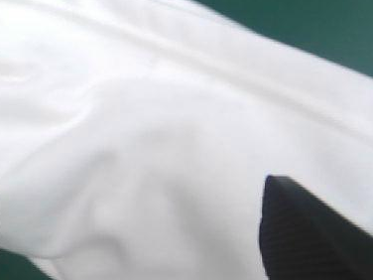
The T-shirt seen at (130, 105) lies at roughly 25.3 cm from the camera.
